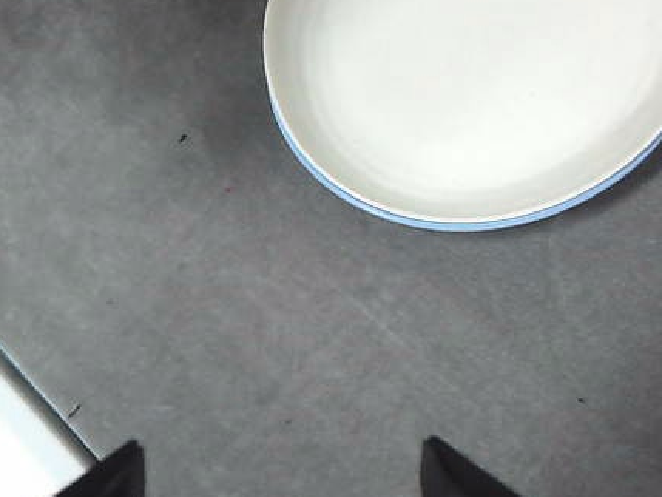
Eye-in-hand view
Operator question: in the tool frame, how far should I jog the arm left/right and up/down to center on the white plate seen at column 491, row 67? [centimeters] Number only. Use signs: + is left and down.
-10.3, -5.3
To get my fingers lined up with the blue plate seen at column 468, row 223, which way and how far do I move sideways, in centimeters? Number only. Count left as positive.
-8.3
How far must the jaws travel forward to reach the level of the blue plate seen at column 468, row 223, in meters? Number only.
0.196
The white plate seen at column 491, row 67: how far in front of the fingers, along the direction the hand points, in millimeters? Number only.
255
